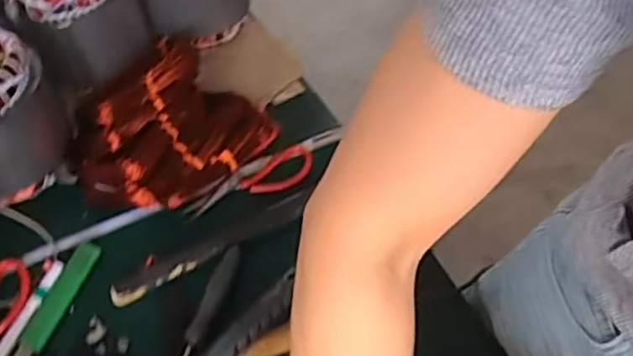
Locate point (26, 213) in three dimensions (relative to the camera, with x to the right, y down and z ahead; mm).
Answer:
(-322, 40, 653)

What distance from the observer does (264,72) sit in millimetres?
833

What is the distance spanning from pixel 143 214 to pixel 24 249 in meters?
0.143

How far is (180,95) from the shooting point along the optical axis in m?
0.699

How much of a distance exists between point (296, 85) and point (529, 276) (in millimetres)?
384

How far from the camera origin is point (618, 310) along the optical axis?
0.372 meters

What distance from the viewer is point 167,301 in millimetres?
611

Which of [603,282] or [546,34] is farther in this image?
[603,282]

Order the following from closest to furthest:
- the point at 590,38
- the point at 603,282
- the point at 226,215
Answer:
the point at 590,38
the point at 603,282
the point at 226,215

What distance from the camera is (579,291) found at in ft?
1.441

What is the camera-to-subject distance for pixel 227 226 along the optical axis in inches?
25.79

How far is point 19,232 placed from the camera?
0.648 m

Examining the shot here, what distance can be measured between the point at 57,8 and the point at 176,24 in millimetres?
180

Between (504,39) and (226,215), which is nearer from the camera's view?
(504,39)

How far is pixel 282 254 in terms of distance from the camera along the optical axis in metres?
0.639

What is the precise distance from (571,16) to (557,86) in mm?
32

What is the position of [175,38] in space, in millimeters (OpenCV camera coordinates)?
(-186, -183, 783)

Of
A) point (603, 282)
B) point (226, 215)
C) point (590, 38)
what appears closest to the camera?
point (590, 38)

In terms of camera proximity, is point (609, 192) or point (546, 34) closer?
point (546, 34)

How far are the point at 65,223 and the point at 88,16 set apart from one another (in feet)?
0.790

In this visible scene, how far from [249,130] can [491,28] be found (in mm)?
502

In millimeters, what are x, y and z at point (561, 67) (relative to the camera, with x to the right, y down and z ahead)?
(90, -42, 240)

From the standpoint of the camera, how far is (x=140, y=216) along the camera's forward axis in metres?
0.660
